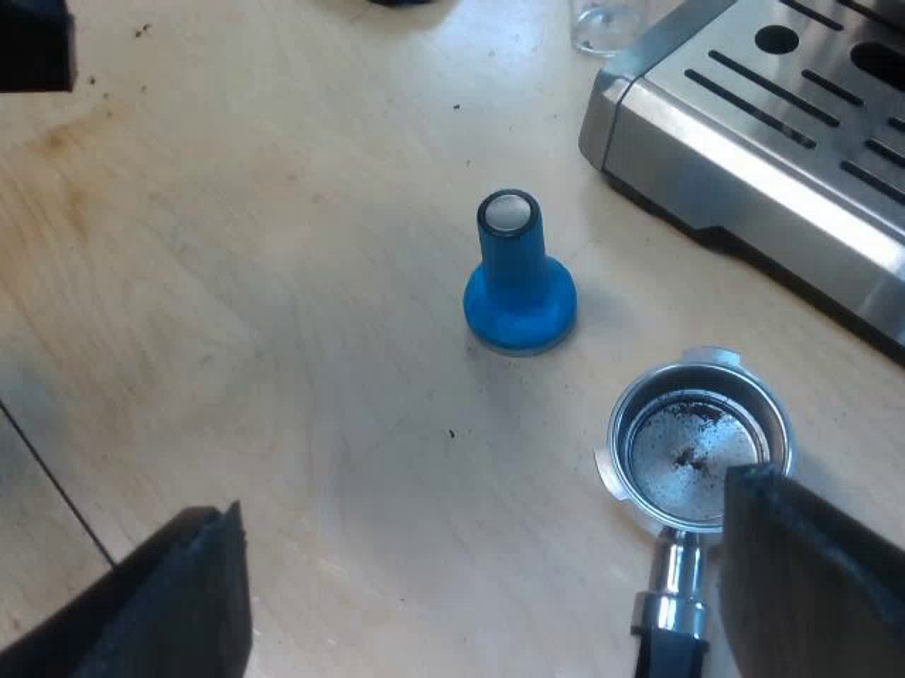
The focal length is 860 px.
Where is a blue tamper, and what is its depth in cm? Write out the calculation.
Pixel: (518, 290)
Edges: (473, 271), (569, 271)
Size in the image = 569 - 473 = 96 px
Physical size ≈ 4.3 cm
Depth = focal length * physical size / size in the image = 860 * 4.3 / 96 = 38.5 cm
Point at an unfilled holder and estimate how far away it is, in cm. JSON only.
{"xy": [700, 452], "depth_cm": 30.2}
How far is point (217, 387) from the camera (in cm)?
39.4
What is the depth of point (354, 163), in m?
0.45
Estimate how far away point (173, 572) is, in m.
0.09
